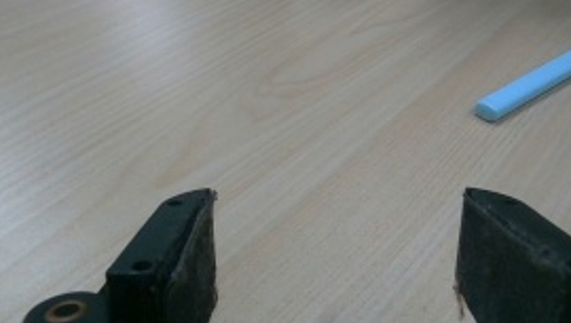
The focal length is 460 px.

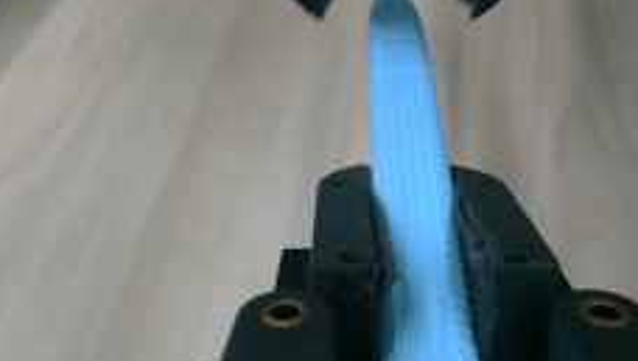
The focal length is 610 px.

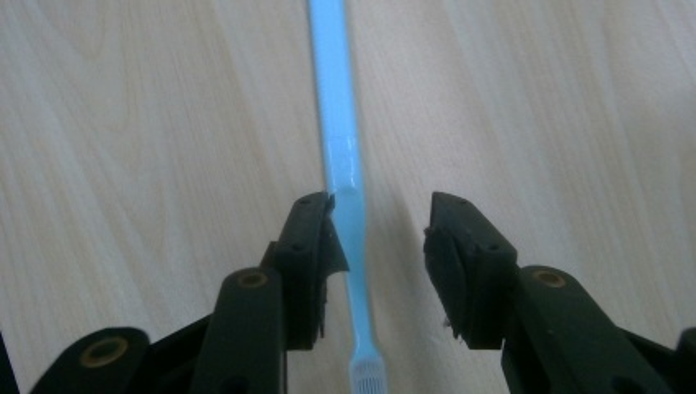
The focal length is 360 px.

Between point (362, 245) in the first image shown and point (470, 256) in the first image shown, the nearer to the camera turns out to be point (470, 256) in the first image shown.
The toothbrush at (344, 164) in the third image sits 12.7 centimetres from the camera.
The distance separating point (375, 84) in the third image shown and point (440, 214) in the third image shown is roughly 6.2 centimetres.
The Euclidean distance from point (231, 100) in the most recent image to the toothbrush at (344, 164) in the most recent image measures 4.7 centimetres.
